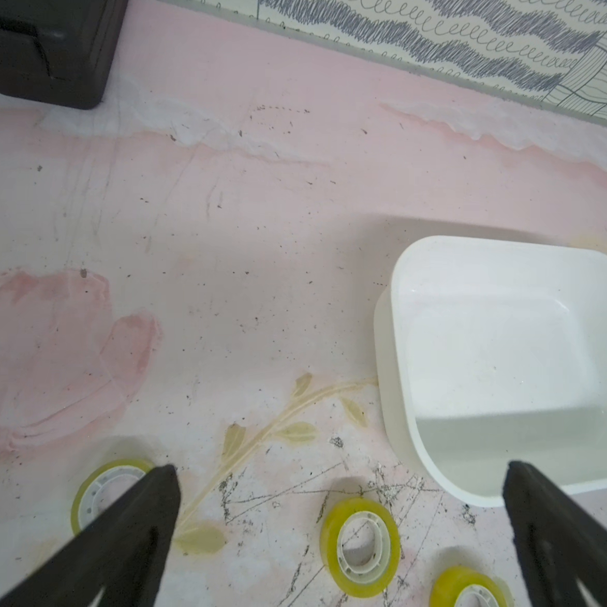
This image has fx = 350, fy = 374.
Using the gripper's own axes, the move from the fingertips to the yellow tape roll located at column 363, row 579 is 1 inch to the right, 6 inches down and 2 inches forward.
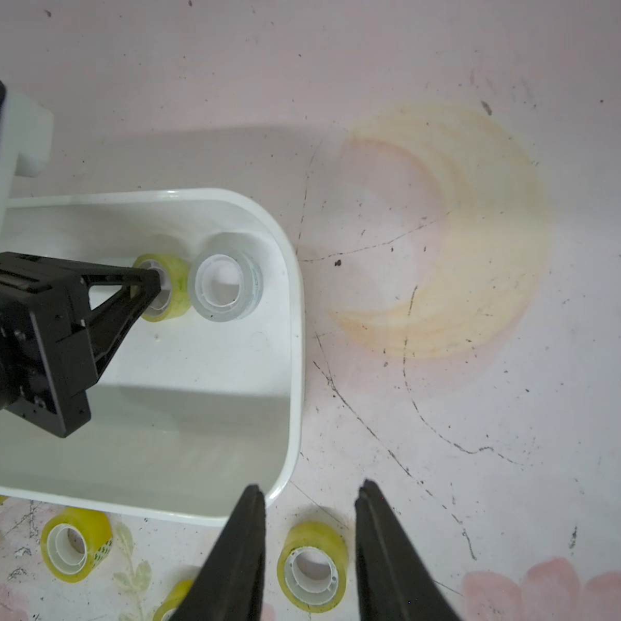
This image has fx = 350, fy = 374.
Using the gripper's own axes, the move from the fingertips to the yellow tape roll located at column 313, row 555 is 0 inches to the right, 7 inches down and 3 inches forward.
